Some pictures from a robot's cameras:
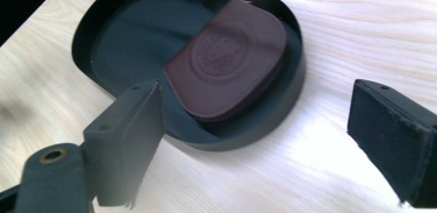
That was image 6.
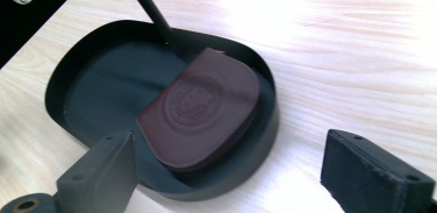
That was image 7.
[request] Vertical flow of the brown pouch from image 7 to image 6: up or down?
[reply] Up
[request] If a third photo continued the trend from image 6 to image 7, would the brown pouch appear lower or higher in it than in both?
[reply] Lower
